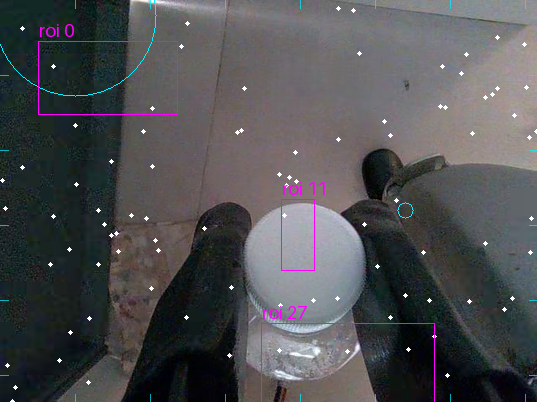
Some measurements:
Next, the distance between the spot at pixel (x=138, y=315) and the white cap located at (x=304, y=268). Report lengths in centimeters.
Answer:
86.2 cm or so.
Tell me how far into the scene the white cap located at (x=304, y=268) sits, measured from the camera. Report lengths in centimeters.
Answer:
Roughly 8.0 cm.
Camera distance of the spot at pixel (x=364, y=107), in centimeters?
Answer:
I'd say 61.9 cm.
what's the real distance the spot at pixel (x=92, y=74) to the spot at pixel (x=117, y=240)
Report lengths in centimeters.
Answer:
My estimate is 36.5 cm.
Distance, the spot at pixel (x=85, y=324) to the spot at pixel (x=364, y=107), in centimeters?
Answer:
I'd say 82.9 cm.
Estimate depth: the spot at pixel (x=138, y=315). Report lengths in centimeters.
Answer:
Somewhere near 83.0 cm.
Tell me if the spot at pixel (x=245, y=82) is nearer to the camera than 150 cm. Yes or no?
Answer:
Yes.
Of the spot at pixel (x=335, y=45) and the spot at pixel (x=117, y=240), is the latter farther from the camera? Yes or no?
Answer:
Yes.
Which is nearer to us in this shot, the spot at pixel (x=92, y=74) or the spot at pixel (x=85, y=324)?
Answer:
It's the spot at pixel (x=92, y=74).
